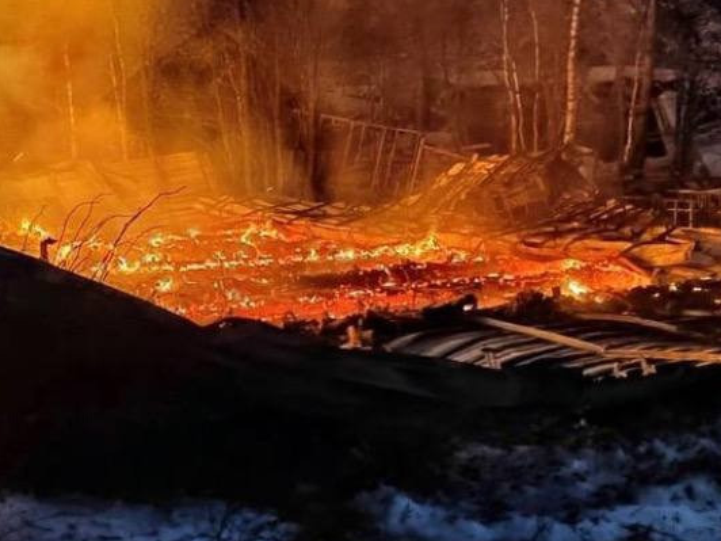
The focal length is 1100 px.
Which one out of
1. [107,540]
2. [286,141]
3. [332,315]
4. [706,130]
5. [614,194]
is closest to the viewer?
[107,540]

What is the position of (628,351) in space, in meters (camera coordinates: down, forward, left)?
(0.53, 7.32, -1.78)

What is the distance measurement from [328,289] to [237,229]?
316 cm

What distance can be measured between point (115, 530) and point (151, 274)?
621 centimetres

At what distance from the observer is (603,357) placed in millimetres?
7115

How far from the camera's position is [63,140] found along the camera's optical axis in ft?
71.5

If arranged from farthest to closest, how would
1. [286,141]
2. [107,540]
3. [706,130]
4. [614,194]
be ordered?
[706,130] → [286,141] → [614,194] → [107,540]

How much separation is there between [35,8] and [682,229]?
11.8 meters

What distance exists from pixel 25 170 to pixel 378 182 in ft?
20.5

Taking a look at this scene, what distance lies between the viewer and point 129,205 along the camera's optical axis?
16.9 meters

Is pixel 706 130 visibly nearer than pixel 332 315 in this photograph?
No

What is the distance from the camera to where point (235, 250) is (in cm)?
1247

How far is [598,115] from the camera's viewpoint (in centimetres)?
2771

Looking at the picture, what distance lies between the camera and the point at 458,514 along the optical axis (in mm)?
5252

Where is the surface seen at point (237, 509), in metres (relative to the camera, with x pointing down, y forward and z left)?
(1.10, 5.27, 0.57)

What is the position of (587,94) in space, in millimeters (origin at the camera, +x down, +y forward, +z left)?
(-4334, 26654, -5588)

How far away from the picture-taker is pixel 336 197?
21.3m

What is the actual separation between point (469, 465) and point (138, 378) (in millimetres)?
1757

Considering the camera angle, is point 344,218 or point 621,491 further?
point 344,218

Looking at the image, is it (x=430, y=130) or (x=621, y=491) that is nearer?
(x=621, y=491)

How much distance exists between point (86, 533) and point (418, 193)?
12130 mm

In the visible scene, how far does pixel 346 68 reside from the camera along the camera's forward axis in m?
25.0

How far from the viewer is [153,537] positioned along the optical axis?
16.3 feet
